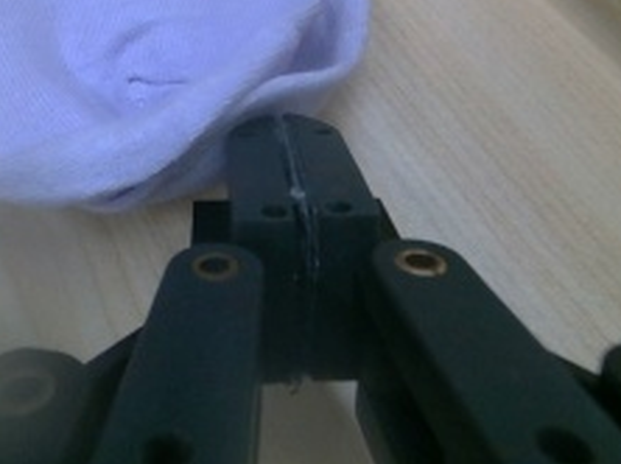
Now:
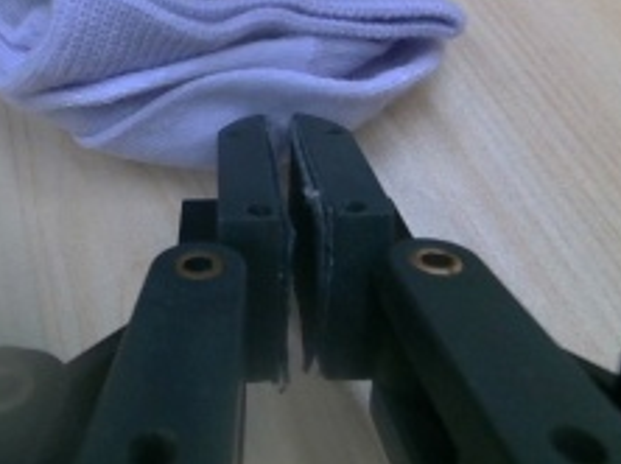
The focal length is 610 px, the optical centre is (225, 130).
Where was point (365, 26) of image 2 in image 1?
moved
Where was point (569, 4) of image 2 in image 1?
out of view
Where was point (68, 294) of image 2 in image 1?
out of view
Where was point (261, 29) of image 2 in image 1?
moved
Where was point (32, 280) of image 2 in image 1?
out of view
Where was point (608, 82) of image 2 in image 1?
out of view
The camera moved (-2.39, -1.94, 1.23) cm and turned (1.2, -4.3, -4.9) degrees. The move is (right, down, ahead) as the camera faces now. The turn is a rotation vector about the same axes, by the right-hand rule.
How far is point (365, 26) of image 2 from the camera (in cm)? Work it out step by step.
In image 1: it moved, so can't triangulate
Estimated depth ≈ 9.6 cm
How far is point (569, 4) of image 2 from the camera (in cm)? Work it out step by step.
In image 1: out of view, so can't triangulate
Estimated depth ≈ 12.8 cm
